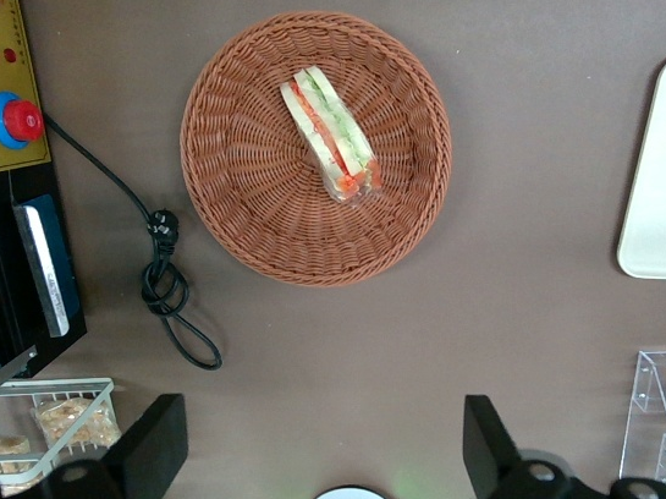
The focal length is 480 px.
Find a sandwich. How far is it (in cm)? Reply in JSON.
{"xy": [337, 141], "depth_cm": 45.6}
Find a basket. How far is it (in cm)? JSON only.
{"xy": [258, 195], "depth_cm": 56.9}
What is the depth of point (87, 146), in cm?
56.8
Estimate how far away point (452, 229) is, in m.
0.589
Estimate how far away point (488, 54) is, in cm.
52.5
